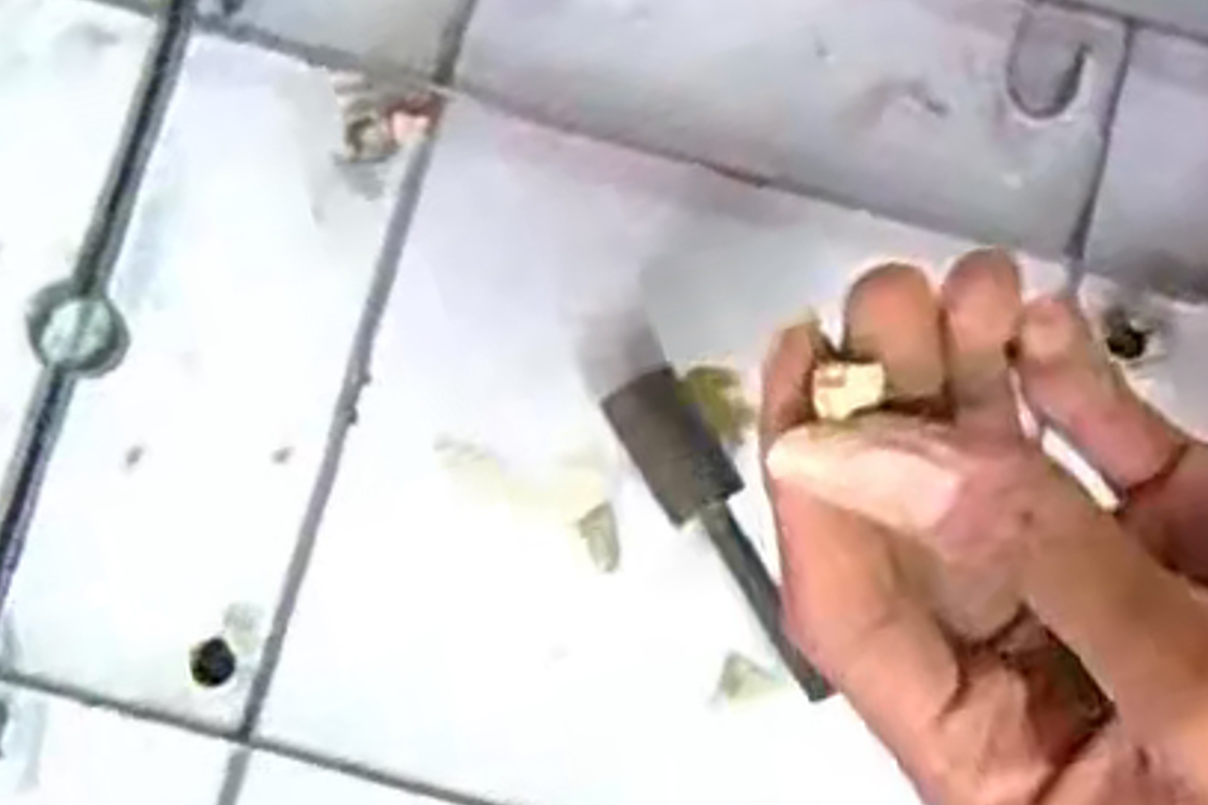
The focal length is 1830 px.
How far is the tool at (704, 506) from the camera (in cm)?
42.4
